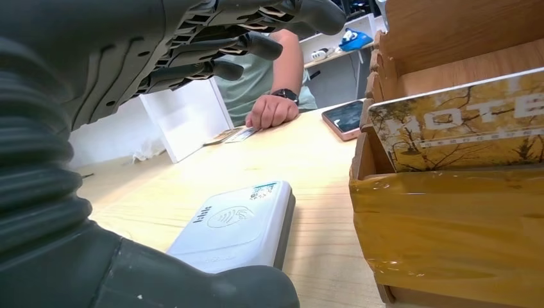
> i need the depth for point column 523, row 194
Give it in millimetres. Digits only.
83
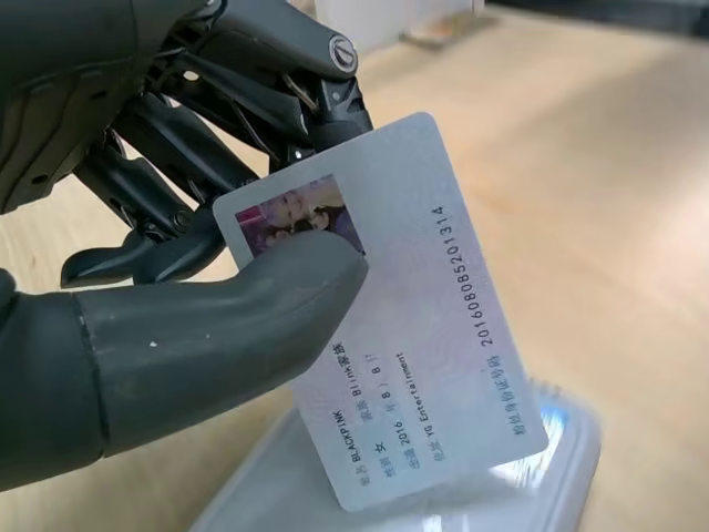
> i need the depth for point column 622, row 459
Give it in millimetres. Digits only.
146
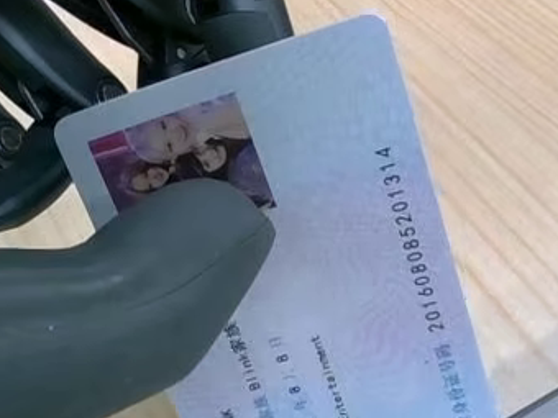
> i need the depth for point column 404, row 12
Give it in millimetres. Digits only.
228
